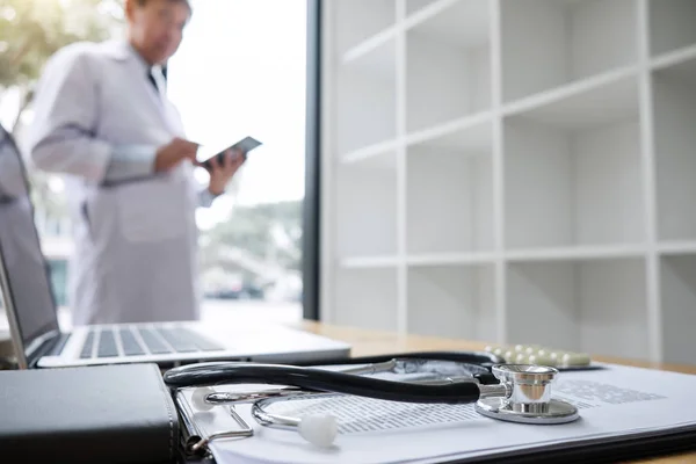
> Could you estimate how far the stethoscope chest piece is from the camera in centimetres? Round it.
48
> I'd like the real length of the stethoscope chest piece, please. Measure in centimetres. Round it.
5
> which one closer to camera, the stethoscope or the blister pack of pills?
stethoscope
